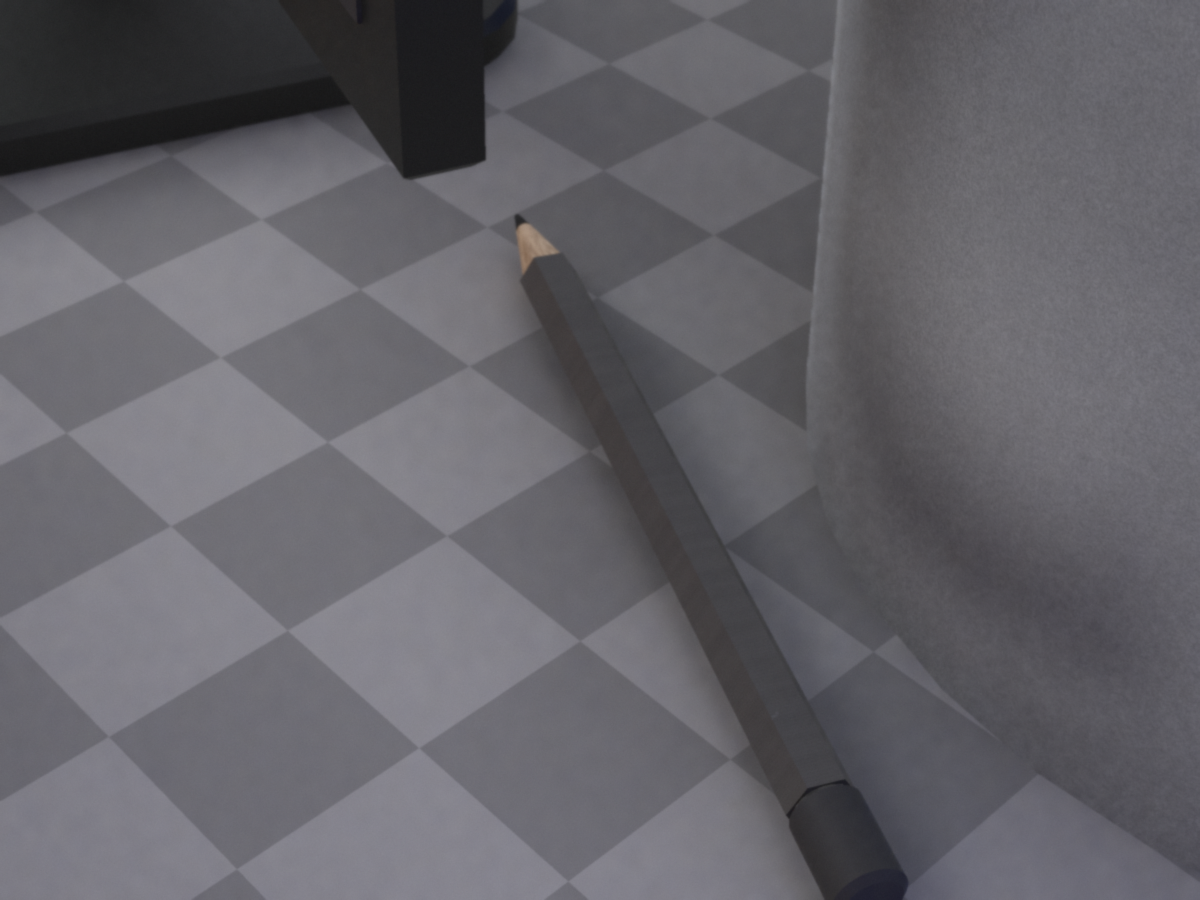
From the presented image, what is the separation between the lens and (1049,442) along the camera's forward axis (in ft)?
0.69

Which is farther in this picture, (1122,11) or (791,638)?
(791,638)

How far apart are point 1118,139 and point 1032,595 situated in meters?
0.06

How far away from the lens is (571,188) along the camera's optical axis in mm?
340

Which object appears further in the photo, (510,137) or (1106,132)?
(510,137)

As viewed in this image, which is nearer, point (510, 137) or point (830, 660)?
point (830, 660)

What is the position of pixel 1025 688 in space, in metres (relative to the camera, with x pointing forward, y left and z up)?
(0.234, -0.052, -0.029)

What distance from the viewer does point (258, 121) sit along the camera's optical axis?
353 mm

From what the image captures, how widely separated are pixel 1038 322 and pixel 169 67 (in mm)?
199

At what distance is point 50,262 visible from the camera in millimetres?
319

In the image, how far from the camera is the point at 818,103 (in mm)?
364

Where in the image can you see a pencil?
[713, 593]

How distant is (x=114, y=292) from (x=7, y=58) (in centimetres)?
6.7

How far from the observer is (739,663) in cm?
24.1

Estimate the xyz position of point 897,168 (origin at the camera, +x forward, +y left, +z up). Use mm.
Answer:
(224, -35, 33)

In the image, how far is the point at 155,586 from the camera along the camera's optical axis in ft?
0.86

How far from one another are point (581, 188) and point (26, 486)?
4.51 inches

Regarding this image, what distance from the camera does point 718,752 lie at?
240 millimetres
